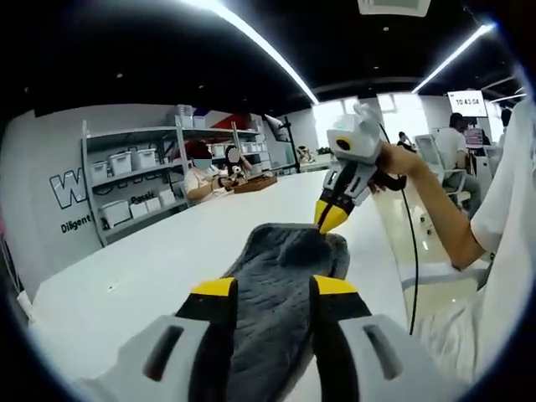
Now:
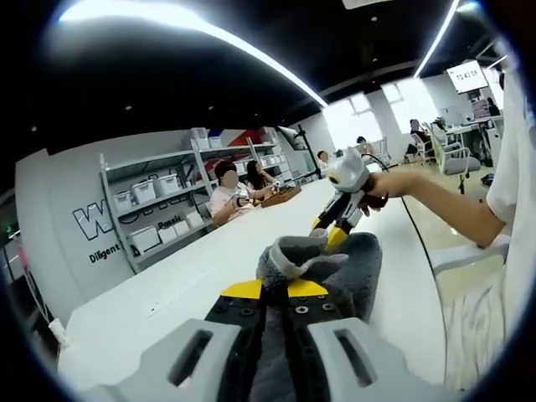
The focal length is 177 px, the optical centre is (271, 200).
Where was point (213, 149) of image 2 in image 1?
[196, 128]
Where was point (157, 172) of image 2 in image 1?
[137, 145]
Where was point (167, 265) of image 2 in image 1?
[132, 241]
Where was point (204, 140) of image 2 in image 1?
[189, 118]
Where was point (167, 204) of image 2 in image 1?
[142, 179]
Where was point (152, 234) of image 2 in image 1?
[124, 209]
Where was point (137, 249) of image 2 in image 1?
[107, 223]
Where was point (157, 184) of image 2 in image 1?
[135, 157]
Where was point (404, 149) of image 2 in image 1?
hidden
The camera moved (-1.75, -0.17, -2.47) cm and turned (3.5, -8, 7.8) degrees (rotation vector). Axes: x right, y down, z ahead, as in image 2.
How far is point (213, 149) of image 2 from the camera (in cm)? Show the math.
Same point in image 1: (196, 128)
Lens distortion: too large to triangulate
Estimated depth ~ 294.0 cm
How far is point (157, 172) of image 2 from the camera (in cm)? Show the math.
Same point in image 1: (137, 145)
Lens distortion: too large to triangulate
Estimated depth ~ 253.6 cm
